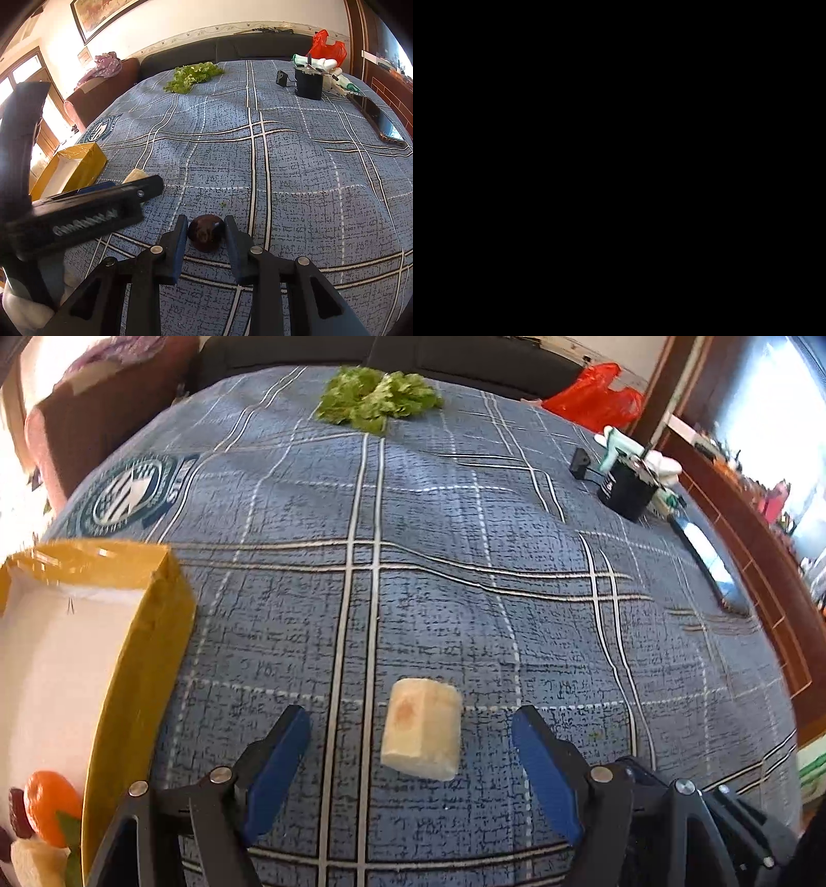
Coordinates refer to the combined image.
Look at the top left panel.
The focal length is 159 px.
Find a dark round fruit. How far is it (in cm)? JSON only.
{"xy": [205, 236], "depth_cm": 10.8}
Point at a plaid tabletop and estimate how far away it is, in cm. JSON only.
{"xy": [297, 181], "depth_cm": 13.2}
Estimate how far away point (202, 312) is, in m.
0.086
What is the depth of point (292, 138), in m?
0.145
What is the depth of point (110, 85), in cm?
109.5
